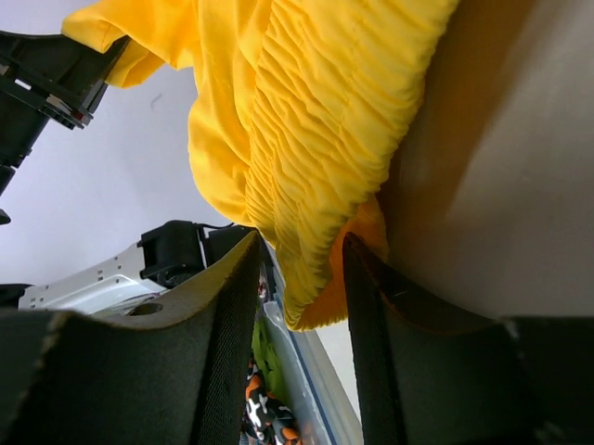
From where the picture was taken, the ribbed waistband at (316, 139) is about 11.5 cm away.
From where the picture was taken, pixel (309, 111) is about 11.2 cm away.
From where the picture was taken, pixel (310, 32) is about 10.1 cm away.
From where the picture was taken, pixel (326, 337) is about 29.5 cm away.
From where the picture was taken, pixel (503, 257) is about 9.6 cm away.
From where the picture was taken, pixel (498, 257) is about 9.8 cm away.
